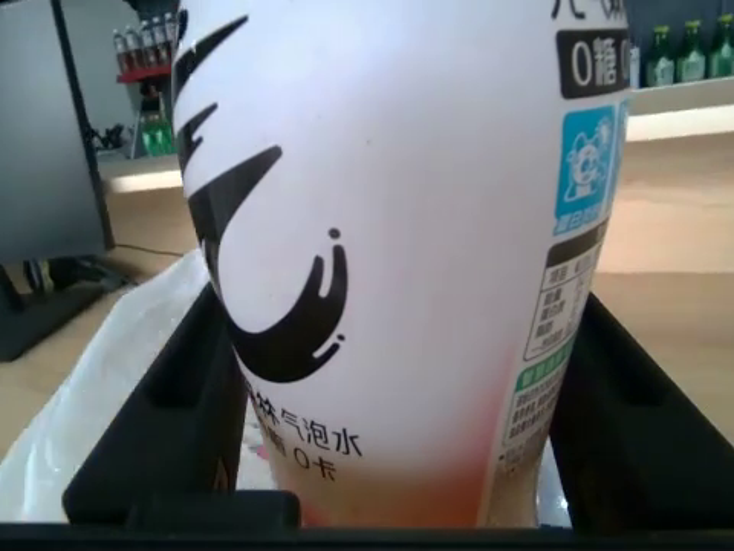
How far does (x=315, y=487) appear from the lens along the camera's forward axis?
8.6 cm

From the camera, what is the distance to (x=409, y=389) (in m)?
0.071

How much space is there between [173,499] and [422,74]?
58mm

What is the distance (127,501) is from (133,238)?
768 mm

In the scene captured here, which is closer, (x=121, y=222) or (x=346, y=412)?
(x=346, y=412)

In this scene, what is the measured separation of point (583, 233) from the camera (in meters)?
0.068

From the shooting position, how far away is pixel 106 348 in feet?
1.278

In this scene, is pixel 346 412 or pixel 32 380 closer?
pixel 346 412

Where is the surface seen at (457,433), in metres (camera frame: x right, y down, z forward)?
(0.014, 0.024, 0.075)

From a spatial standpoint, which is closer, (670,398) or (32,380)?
(670,398)

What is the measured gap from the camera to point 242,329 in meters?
0.077

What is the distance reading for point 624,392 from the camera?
8.7cm

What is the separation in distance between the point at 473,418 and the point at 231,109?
5.4 cm

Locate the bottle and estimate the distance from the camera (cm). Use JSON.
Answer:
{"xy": [399, 244], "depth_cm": 6.2}

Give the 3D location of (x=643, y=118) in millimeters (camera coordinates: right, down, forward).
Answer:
(196, -111, 363)

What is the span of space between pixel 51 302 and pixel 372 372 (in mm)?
800

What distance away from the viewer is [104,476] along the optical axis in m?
0.067

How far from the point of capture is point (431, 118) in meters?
0.056
